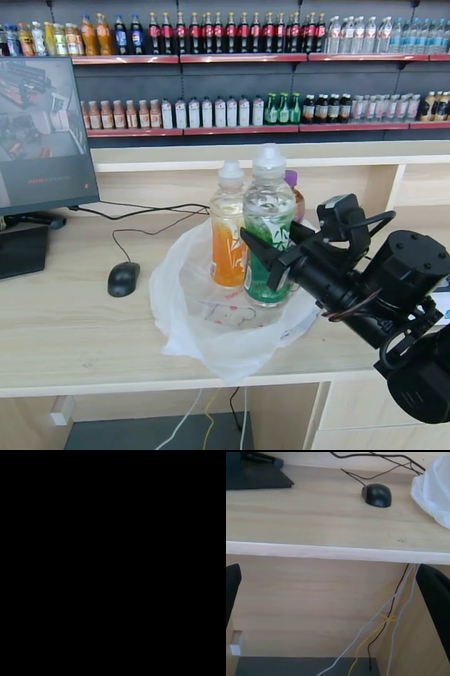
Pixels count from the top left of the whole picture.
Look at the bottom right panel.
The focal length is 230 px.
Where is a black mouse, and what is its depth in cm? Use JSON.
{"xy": [377, 495], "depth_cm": 43.8}
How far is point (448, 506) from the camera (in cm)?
37.6
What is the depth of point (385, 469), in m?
0.681
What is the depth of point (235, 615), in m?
1.034
